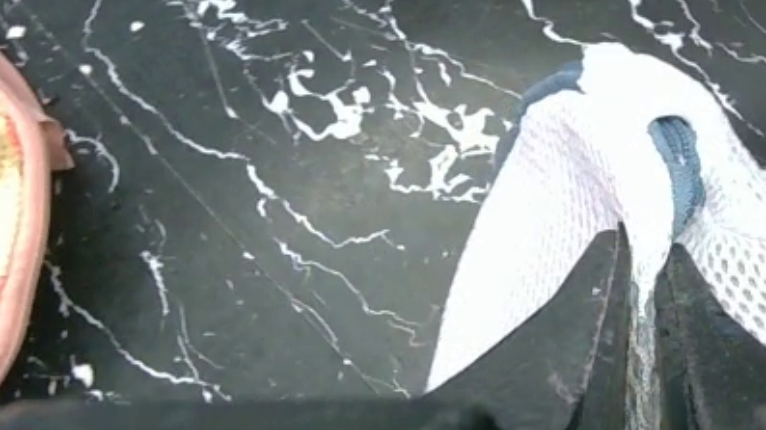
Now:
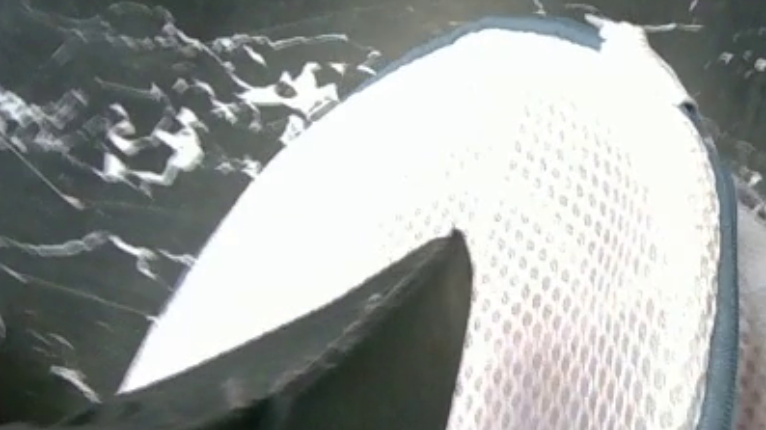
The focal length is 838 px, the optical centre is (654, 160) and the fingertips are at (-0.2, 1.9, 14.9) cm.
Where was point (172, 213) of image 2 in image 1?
[310, 172]
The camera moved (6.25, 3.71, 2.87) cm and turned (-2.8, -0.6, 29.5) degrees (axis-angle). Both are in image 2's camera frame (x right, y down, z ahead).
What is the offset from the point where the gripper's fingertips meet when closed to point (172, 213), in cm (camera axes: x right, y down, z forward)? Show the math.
In image 1: (310, 172)
Lens distortion: small
With the camera's turn undone = (310, 172) rotated by (2.8, 0.6, -29.5) degrees = (361, 297)
Parallax in x = 361 - 172 = 189 px
Pixels from centre = 361 - 654 = -293 px
Depth = (focal length * move right - pixels from centre * move ahead) / parallax = (838 * 6.25 - (-293) * 2.87) / 189 = (5237.5 - (-840.91)) / 189 = 6078.41 / 189 = 32.2 cm
Right of the camera: about -18.7 cm
Down from the camera: about 2.0 cm
From the fingertips = (right, down, depth) - fingertips = (-18.7, 2.0, 32.2) - (-0.2, 1.9, 14.9) = (-18.5, 0.1, 17.3) cm
Between the fingers? no
